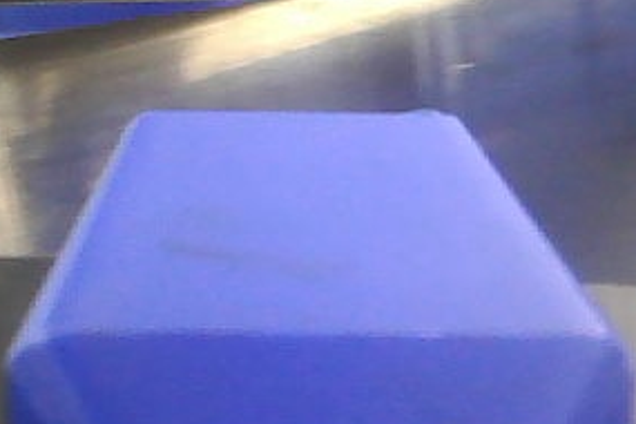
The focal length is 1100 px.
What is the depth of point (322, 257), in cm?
8.6
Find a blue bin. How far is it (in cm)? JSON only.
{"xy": [322, 396], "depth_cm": 7.1}
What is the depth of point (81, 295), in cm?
7.7
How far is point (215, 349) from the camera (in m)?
0.07
